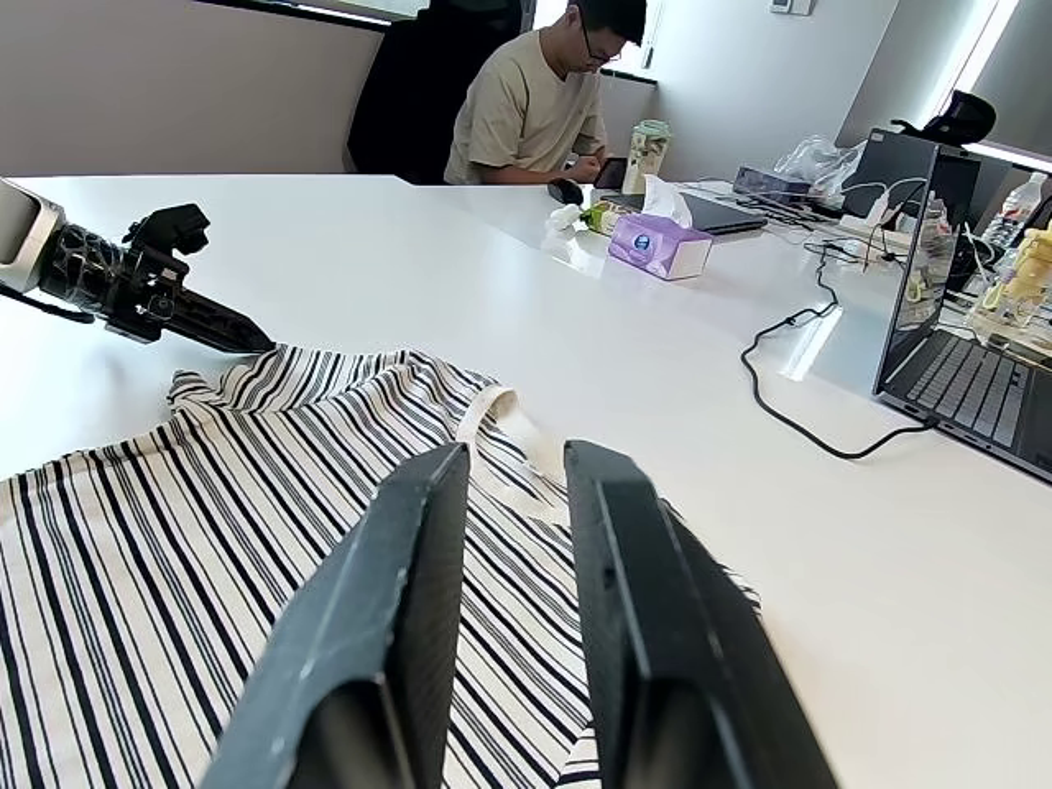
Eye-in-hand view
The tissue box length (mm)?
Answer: 148
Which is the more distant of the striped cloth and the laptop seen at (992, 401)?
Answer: laptop
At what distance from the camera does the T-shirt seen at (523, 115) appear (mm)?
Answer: 1331
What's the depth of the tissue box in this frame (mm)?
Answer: 739
